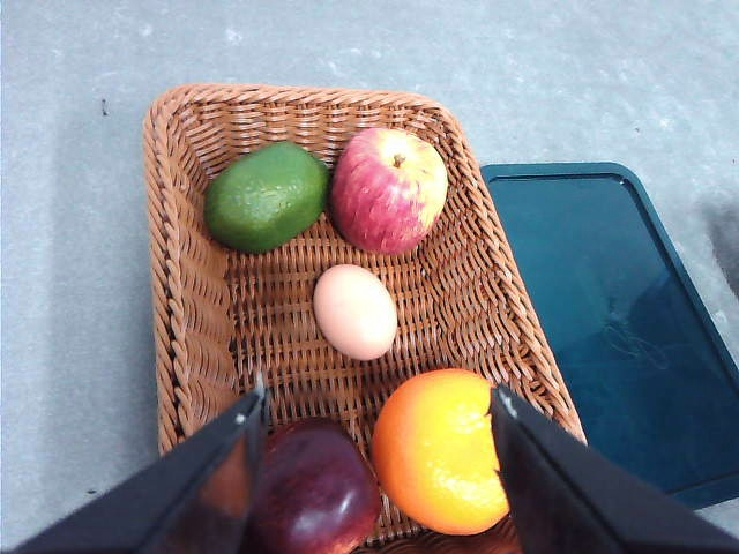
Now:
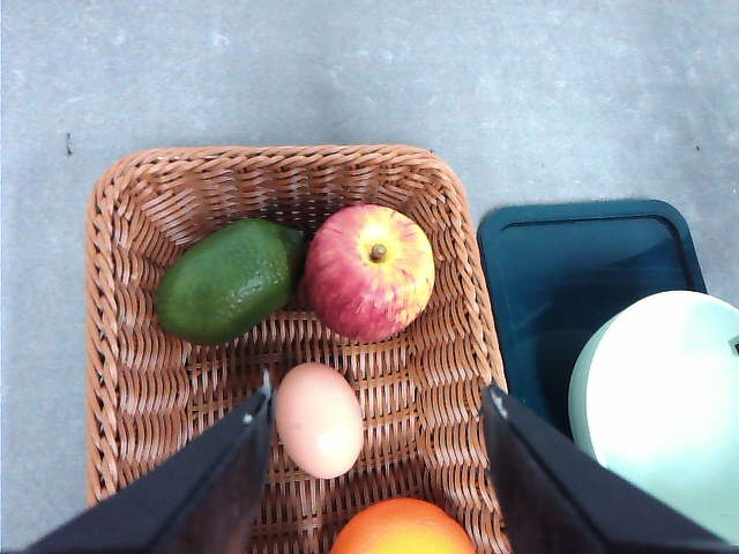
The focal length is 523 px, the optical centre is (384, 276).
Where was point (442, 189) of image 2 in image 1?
[443, 127]
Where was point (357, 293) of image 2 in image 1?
[387, 186]
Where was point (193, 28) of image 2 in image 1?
[210, 26]
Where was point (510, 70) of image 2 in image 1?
[478, 69]
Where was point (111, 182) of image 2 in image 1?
[164, 104]
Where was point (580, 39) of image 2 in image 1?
[530, 50]
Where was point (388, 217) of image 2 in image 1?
[404, 135]
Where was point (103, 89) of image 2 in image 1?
[133, 67]
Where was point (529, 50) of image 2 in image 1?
[491, 55]
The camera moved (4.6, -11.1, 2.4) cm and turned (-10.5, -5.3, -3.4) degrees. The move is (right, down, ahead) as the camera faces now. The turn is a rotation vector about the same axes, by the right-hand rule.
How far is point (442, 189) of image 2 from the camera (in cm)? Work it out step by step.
Same point in image 1: (443, 127)
Lens distortion: small
Without the rotation = (443, 127) rotated by (10.5, 5.3, 3.4) degrees = (512, 19)
Shift in y = 19 − 189 = -170 px
Pixels from centre = 19 − 276 = -257 px
Depth = (focal length × move down − pixels from centre × move ahead) / shift = (523 × (-11.1) − (-257) × 2.4) / (-170) = (-5805.3 − (-616.8)) / (-170) = -5188.5 / (-170) = 30.5 cm
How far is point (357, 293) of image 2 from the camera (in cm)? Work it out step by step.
Same point in image 1: (387, 186)
Lens distortion: small
Without the rotation = (387, 186) rotated by (10.5, 5.3, 3.4) degrees = (446, 84)
Shift in y = 84 − 293 = -209 px
Pixels from centre = 84 − 276 = -192 px
Depth = (focal length × move down − pixels from centre × move ahead) / shift = (523 × (-11.1) − (-192) × 2.4) / (-209) = (-5805.3 − (-460.8)) / (-209) = -5344.5 / (-209) = 25.6 cm
